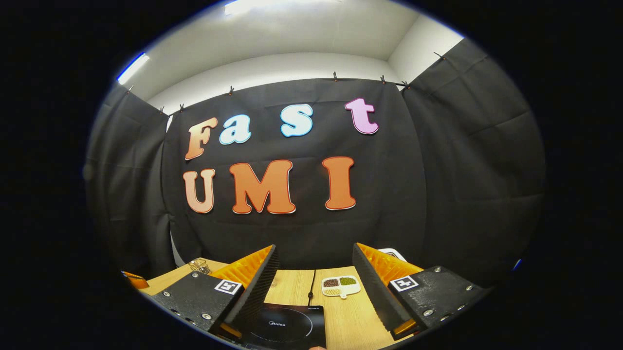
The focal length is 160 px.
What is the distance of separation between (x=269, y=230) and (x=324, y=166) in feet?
1.566

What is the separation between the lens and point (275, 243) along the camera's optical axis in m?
0.744

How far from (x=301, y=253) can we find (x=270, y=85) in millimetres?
1195

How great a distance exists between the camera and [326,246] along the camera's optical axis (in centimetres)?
74.1

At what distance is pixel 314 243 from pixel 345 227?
185 millimetres

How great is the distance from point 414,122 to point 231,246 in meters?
1.508

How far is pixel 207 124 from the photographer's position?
80.2 centimetres

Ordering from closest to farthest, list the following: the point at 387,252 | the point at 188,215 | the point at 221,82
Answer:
the point at 387,252 → the point at 188,215 → the point at 221,82

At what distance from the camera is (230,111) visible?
82.1 centimetres

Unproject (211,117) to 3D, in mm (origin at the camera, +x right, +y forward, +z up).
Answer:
(-678, 814, 470)

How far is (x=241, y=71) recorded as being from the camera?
0.970 meters

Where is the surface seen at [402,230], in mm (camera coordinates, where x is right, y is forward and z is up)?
(523, 747, -338)

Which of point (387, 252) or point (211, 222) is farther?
point (211, 222)

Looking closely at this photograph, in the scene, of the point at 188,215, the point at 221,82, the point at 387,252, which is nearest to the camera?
the point at 387,252

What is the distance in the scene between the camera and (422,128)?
80.6cm

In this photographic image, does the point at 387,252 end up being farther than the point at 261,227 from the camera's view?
No

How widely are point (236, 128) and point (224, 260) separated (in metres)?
0.923

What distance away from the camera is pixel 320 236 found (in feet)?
2.448

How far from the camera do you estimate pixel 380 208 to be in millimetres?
764

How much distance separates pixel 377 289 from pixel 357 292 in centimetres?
55.7

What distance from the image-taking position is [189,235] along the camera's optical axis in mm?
711

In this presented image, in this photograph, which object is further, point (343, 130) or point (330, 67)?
point (330, 67)

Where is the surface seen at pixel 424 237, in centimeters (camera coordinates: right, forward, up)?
(70.5, 72.3, -42.2)
